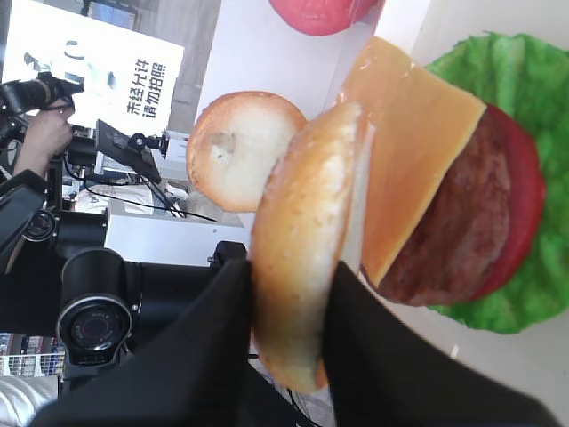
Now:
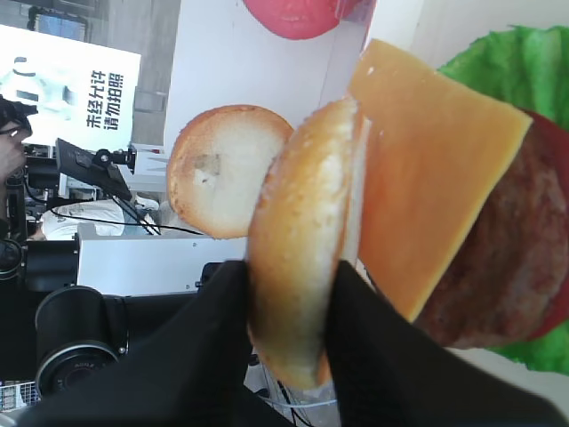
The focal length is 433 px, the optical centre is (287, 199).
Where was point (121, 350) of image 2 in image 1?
[134, 307]
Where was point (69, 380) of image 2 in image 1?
[86, 327]
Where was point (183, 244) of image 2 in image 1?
[204, 228]
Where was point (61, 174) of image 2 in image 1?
[98, 153]
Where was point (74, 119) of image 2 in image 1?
[115, 104]
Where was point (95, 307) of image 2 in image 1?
[115, 266]
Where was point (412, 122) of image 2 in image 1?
[395, 109]
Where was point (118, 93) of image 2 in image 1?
[159, 83]
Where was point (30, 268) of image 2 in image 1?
[61, 236]
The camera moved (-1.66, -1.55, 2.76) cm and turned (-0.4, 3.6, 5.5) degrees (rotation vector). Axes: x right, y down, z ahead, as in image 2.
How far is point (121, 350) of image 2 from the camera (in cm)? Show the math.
In image 1: (134, 307)
Lens distortion: small
Corrected for the turn = (134, 307) rotated by (0.4, -3.6, -5.5) degrees = (114, 322)
Parallax in y = 322 - 350 = -28 px
Pixels from centre = 322 - 199 = 123 px
Depth = (focal length × move down - pixels from centre × move ahead) / parallax = (433 × (-1.55) - 123 × 2.76) / (-28) = (-671.15 - 339.48) / (-28) = -1010.63 / (-28) = 36.1 cm
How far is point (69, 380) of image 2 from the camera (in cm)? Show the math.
In image 1: (86, 327)
Lens distortion: small
Corrected for the turn = (86, 327) rotated by (0.4, -3.6, -5.5) degrees = (66, 348)
Parallax in y = 348 - 380 = -32 px
Pixels from centre = 348 - 199 = 149 px
Depth = (focal length × move down - pixels from centre × move ahead) / parallax = (433 × (-1.55) - 149 × 2.76) / (-32) = (-671.15 - 411.24) / (-32) = -1082.39 / (-32) = 33.8 cm
